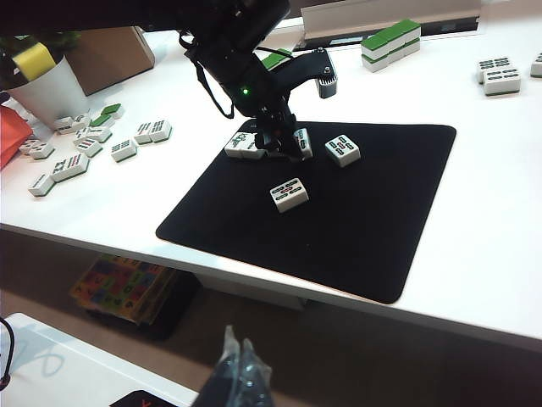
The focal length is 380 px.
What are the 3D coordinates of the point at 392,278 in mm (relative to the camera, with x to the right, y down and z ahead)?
(122, 80, 403)

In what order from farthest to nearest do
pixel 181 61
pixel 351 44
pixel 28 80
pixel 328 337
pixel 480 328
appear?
pixel 328 337
pixel 181 61
pixel 28 80
pixel 351 44
pixel 480 328

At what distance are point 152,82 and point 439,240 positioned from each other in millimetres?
854

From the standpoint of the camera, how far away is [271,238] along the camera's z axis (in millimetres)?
495

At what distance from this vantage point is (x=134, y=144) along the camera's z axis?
0.77 m

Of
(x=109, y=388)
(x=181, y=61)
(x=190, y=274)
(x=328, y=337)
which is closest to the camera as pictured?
(x=109, y=388)

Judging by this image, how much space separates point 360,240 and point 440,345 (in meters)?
0.79

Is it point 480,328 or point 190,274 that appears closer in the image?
point 480,328

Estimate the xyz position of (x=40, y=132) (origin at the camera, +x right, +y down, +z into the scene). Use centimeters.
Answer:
(-61.7, -18.2, 101.2)

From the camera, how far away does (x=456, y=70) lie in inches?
24.72

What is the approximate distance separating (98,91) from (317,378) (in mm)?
1026

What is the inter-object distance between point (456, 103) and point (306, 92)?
0.886 ft

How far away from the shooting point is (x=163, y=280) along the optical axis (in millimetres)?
1320

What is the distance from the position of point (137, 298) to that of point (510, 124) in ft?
3.77

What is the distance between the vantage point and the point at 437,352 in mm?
1059

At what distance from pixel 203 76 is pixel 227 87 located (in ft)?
0.10

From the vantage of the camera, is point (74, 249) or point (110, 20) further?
point (74, 249)

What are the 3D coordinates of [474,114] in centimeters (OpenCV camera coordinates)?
(27.7, -12.2, 54.0)

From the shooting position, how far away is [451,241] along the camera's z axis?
0.41 metres

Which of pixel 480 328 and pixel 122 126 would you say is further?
pixel 122 126

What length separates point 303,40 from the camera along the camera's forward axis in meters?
0.90

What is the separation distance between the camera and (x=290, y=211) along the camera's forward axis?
518 millimetres

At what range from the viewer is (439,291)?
38.0 centimetres
